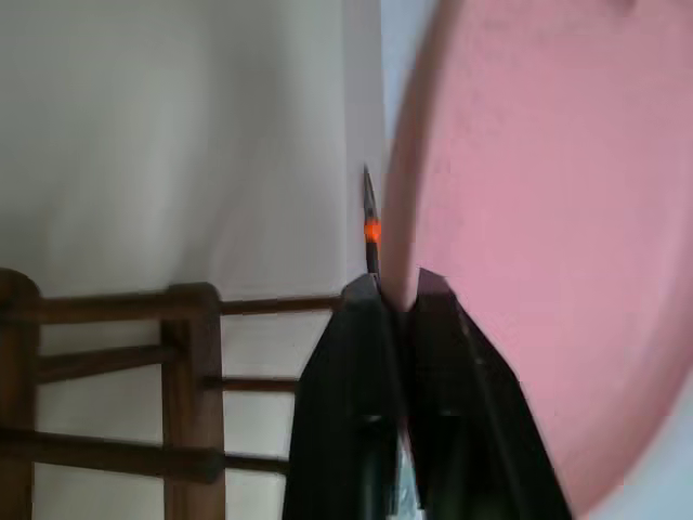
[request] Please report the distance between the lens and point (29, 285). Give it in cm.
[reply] That's 14 centimeters.
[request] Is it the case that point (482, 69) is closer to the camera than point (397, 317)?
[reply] No.
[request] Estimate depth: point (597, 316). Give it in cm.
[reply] Looks like 17 centimeters.
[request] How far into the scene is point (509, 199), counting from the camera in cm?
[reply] Depth: 12 centimeters.
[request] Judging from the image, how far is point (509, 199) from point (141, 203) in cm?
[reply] roughly 16 centimeters
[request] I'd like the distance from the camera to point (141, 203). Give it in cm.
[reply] Roughly 20 centimeters.
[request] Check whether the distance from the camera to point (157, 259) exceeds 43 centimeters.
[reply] No.
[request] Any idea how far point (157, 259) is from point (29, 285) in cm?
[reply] The distance is about 7 centimeters.
